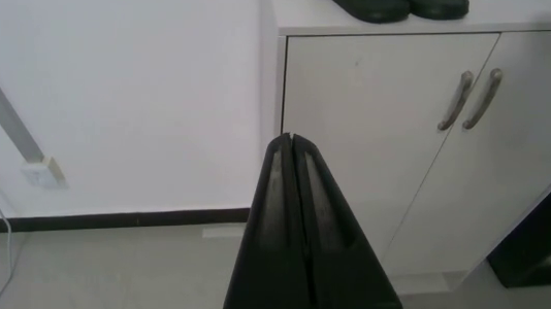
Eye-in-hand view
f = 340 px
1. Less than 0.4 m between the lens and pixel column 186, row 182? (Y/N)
N
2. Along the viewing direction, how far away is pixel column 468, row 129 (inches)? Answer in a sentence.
The distance from the camera to pixel column 468, row 129 is 21 in.
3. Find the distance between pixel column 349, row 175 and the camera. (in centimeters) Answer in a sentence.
Pixel column 349, row 175 appears at a camera distance of 59 cm.
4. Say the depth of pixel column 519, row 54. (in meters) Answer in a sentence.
The range from the camera to pixel column 519, row 54 is 0.46 m.
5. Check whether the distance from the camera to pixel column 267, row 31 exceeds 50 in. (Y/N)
N
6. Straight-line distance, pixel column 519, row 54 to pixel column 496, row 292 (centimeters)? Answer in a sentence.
The vector from pixel column 519, row 54 to pixel column 496, row 292 has a length of 90 cm.
